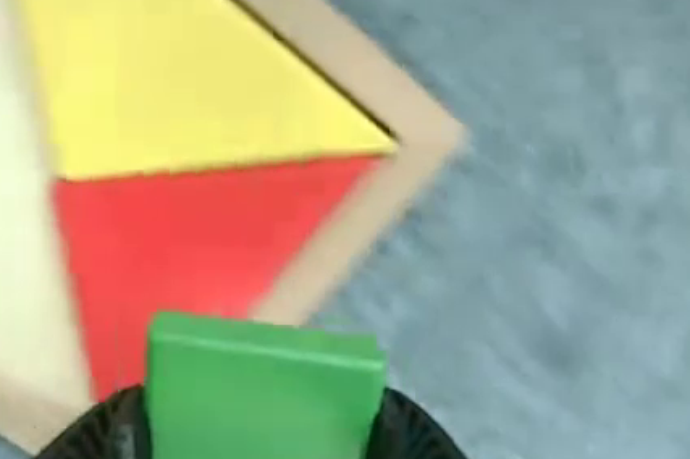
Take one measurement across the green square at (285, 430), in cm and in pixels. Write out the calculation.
True span ≈ 3.7 cm
Endpoints: (146, 414), (369, 440)
Apparent span = √((369 − 146)² + (440 − 414)²) = 225 px
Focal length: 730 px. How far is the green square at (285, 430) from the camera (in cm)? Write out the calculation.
Depth = focal length × true span / apparent span = 730 × 3.7 / 225 = 12.0 cm
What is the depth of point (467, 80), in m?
0.151
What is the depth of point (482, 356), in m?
0.174
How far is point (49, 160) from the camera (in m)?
0.156
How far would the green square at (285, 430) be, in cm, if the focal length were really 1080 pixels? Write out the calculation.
Depth = focal length × true span / apparent span = 1080 × 3.7 / 225 = 17.8 cm
